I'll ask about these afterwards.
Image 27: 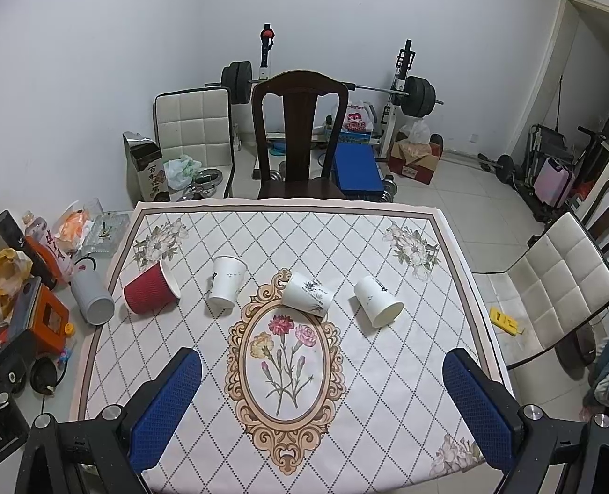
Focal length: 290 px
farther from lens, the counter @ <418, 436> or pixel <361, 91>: pixel <361, 91>
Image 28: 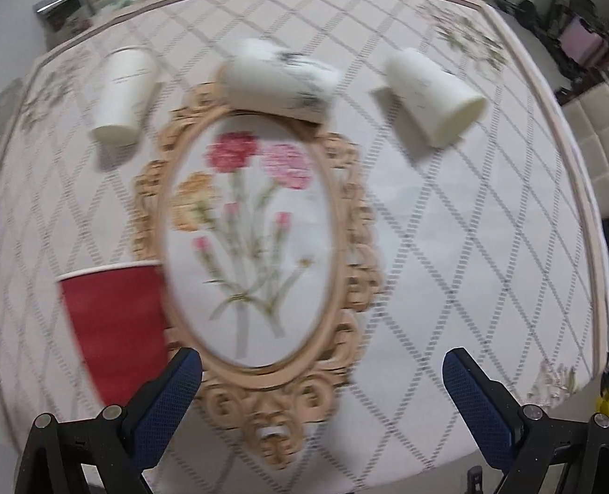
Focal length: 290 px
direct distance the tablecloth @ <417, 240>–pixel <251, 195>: 148 mm
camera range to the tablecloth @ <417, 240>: 237 mm
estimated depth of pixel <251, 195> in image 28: 240 mm
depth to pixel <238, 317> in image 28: 221 mm
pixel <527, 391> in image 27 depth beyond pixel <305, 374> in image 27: 568 mm
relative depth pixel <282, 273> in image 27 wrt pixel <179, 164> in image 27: -631 mm
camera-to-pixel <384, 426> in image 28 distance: 206 mm
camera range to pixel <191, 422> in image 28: 203 mm
